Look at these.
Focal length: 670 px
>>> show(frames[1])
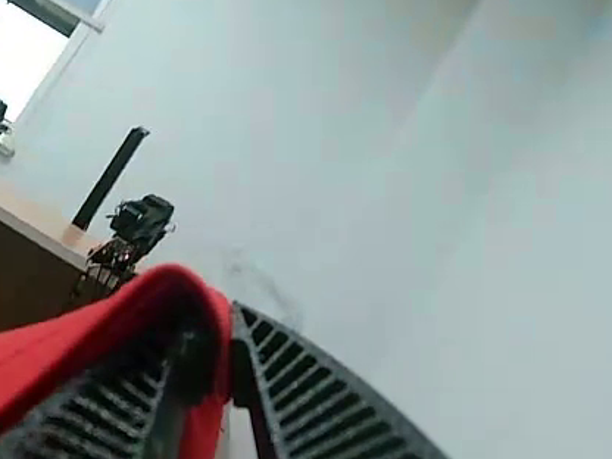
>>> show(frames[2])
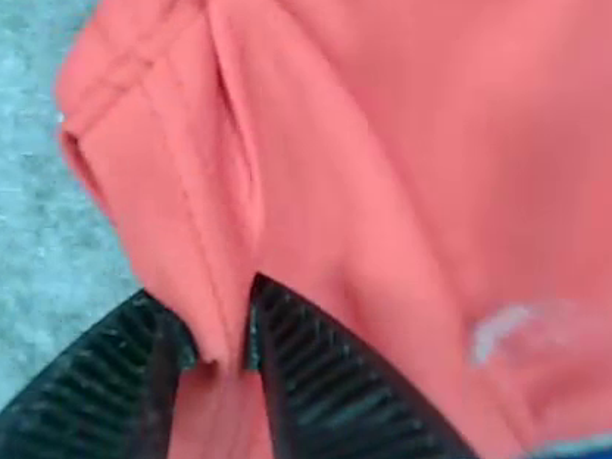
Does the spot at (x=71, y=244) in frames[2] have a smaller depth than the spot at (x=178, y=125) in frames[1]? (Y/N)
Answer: Y
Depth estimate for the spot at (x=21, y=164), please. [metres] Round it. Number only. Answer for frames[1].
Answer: 2.1
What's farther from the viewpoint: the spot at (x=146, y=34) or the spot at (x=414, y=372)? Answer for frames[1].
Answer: spot at (x=146, y=34)
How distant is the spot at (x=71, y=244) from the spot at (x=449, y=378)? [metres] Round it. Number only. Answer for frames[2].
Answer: 0.1
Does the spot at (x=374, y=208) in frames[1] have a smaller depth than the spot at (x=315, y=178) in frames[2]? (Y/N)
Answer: N
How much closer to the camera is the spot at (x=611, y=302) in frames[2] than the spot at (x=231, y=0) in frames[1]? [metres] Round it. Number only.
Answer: 2.1
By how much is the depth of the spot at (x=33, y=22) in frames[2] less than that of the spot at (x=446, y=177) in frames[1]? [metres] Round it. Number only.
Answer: 1.9
